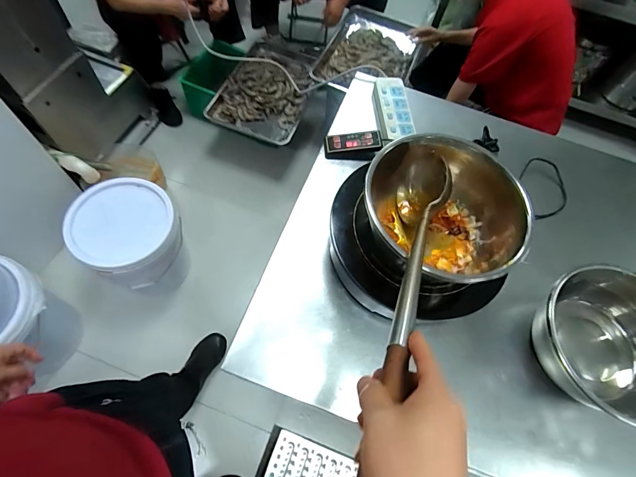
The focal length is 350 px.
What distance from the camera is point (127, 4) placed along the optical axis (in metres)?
1.359

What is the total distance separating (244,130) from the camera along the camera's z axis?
5.292 feet

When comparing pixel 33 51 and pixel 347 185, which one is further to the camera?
pixel 33 51

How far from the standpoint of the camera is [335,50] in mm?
1584

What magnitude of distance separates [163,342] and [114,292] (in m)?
0.313

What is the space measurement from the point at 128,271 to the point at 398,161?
955 mm

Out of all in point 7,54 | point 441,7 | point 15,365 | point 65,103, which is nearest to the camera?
point 15,365

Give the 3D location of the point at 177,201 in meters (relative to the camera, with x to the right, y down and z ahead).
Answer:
(-0.687, -0.179, 1.707)

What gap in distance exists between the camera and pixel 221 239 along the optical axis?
1670 millimetres

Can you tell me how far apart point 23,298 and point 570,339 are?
4.553 ft

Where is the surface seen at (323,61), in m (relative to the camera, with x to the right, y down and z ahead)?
(0.026, -0.784, 1.552)

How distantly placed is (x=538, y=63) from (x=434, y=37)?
0.440 metres

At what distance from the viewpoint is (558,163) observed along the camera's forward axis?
84.6cm

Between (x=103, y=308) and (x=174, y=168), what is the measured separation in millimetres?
737

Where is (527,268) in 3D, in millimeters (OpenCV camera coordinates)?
(457, 65, 763)

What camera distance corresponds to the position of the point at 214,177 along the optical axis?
71.61 inches

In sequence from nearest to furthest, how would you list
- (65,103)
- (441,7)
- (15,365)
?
(15,365) < (65,103) < (441,7)

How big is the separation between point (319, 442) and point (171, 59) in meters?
2.131

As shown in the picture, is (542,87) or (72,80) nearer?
(542,87)

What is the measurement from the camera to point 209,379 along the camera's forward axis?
4.333ft

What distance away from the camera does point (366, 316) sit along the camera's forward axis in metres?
0.645

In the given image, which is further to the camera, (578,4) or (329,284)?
(578,4)

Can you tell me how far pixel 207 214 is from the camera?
172.7cm
